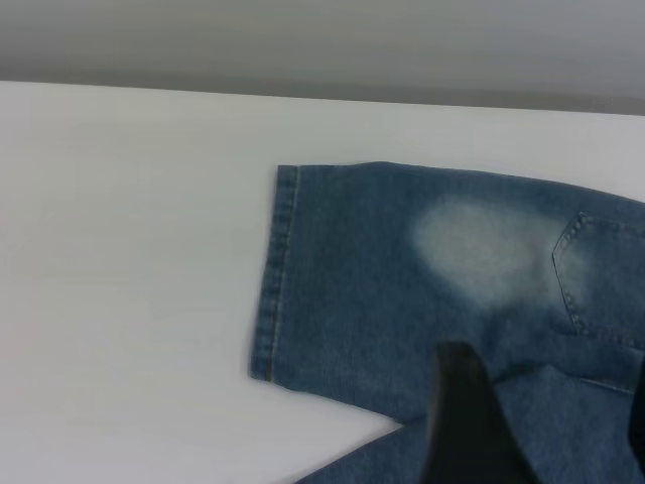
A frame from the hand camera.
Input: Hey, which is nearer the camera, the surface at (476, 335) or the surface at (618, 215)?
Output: the surface at (476, 335)
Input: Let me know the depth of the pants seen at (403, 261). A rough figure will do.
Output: 49 cm
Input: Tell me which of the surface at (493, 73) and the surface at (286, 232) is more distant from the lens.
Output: the surface at (493, 73)
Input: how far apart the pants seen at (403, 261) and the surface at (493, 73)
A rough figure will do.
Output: 27 cm
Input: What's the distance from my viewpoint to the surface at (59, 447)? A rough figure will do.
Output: 40 cm
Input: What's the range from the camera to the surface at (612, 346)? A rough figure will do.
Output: 49 cm
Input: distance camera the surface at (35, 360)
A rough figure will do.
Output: 42 cm
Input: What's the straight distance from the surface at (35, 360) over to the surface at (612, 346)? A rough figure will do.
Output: 43 cm
